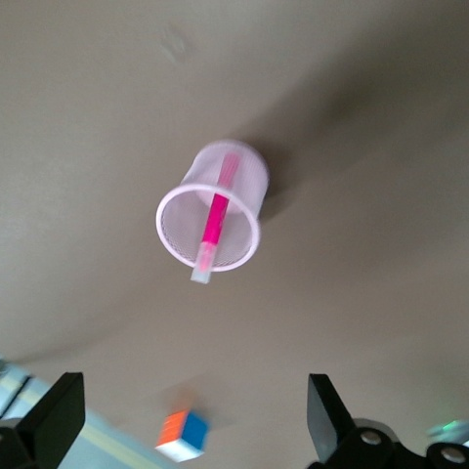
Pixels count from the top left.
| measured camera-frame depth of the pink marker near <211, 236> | 0.33m |
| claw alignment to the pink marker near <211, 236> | 0.00m to the right, 0.05m up |
